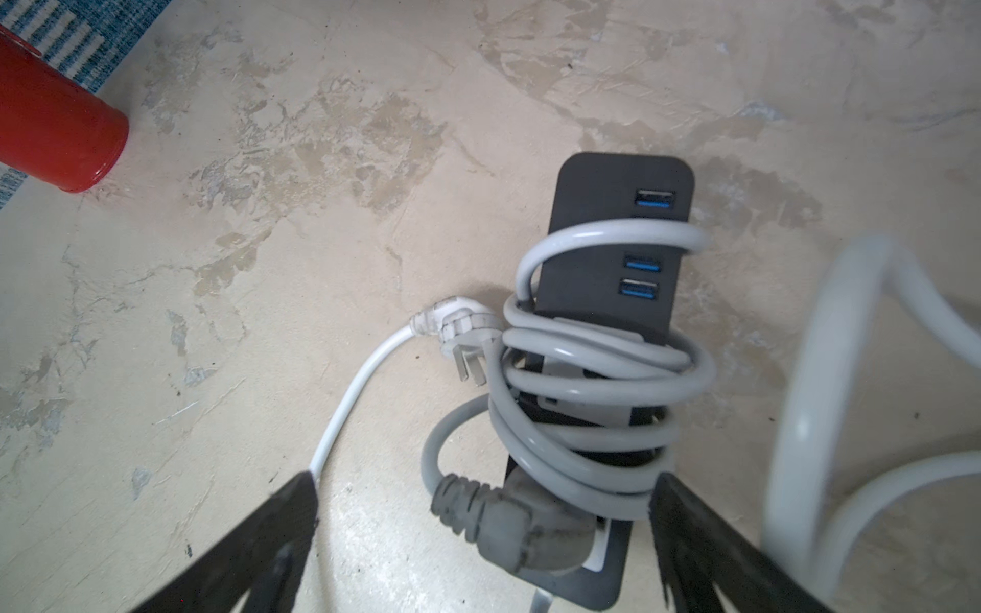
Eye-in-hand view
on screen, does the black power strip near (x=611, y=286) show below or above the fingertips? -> Above.
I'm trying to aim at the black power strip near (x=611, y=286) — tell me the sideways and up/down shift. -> Right by 4.5 cm; up by 3.6 cm.
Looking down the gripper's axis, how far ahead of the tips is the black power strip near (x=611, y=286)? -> 5.4 cm.
